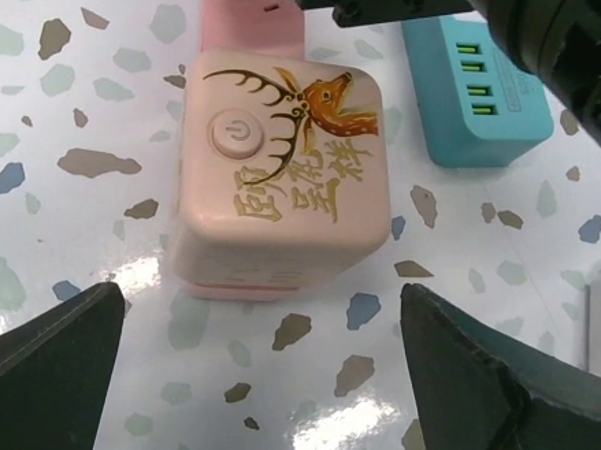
From this vantage point, how far off is the point at column 259, row 56, in millimetres? No need to be exact. Leave out the unit.
Answer:
145
The point at column 581, row 417 — depth, in millimetres? No need to be exact. Leave out the unit.
Answer:
62
Order the point at column 132, row 242 and the point at column 534, row 32 by distance to the camera: which is closest?
Answer:
point at column 534, row 32
